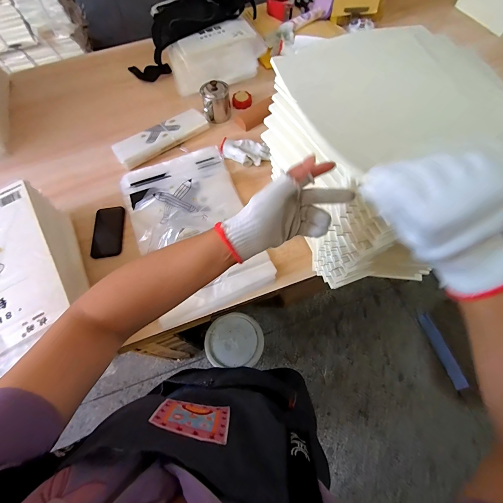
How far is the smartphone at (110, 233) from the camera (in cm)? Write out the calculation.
Edge pixels: (110, 207), (105, 258)
Real size across the line of sight ≈ 13.7 cm
Size in pixels = √((110 - 105)² + (258 - 207)²) = 51 px
Focal length ≈ 270 px
Depth = focal length · real size / size in pixels = 270 · 13.7 / 51 = 72.5 cm
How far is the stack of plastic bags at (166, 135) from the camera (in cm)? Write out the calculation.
Edge pixels: (118, 160), (205, 117)
Real size across the line of sight ≈ 30.3 cm
Size in pixels = √((205 - 118)² + (160 - 117)²) = 97 px
Depth = focal length · real size / size in pixels = 270 · 30.3 / 97 = 84.3 cm
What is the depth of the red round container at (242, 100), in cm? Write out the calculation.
Edge pixels: (231, 100), (252, 100)
Real size across the line of sight ≈ 7.0 cm
Size in pixels = 252 - 231 = 21 px
Depth = focal length · real size / size in pixels = 270 · 7.0 / 21 = 90.0 cm
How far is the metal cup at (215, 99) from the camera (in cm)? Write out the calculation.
Edge pixels: (215, 80), (215, 124)
Real size across the line of sight ≈ 14.0 cm
Size in pixels = 124 - 80 = 44 px
Depth = focal length · real size / size in pixels = 270 · 14.0 / 44 = 85.9 cm
